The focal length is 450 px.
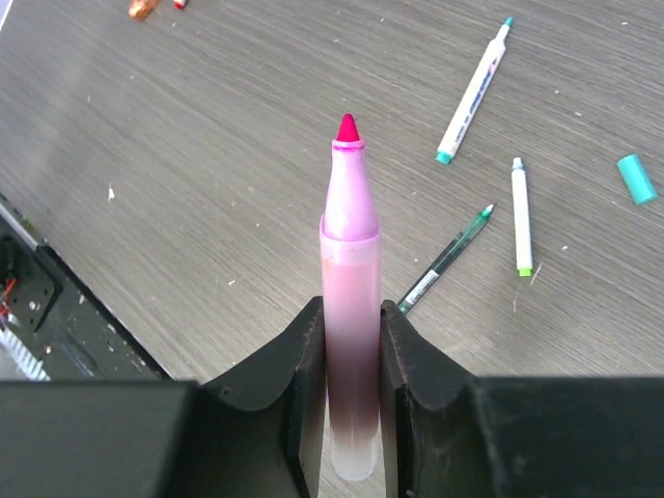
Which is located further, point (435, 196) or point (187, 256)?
point (187, 256)

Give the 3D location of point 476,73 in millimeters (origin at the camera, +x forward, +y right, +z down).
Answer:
(318, 105, -127)

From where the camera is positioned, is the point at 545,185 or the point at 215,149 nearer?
the point at 545,185

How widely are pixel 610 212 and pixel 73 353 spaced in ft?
1.735

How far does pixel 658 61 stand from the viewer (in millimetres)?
272

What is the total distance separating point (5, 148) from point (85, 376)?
0.323 metres

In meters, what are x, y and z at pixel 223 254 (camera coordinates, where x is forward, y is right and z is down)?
(0.419, -0.098, 0.005)

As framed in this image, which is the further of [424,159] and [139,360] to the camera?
[139,360]

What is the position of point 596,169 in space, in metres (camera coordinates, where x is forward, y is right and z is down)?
(0.284, 0.174, -0.052)

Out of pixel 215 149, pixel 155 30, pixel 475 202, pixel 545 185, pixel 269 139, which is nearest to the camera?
pixel 545 185

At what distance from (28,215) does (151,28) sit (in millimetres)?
272

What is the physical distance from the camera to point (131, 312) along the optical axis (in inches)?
18.46

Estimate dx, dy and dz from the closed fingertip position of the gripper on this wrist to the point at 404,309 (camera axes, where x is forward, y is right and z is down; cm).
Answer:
(18.2, 4.8, 2.5)

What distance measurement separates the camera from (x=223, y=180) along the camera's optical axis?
42.7 cm

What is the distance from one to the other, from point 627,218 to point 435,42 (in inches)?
7.47

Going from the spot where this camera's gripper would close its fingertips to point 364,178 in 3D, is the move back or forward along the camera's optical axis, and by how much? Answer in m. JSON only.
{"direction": "back", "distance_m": 0.049}

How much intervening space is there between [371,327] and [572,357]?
231 millimetres

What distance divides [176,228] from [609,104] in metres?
0.380

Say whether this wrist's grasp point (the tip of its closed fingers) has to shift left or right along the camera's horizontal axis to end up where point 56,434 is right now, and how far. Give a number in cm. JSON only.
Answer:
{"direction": "left", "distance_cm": 2.6}

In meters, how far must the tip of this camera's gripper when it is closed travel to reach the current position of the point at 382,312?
0.024

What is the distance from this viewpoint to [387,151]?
353mm

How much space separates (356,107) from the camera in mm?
369

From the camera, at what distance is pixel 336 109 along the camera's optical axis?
377 millimetres

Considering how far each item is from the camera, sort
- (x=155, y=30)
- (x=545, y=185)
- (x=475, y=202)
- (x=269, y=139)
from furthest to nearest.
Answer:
(x=155, y=30), (x=269, y=139), (x=475, y=202), (x=545, y=185)

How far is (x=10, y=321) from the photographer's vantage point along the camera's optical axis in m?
0.552

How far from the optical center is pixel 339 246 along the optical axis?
101mm

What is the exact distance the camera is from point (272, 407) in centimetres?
6.7
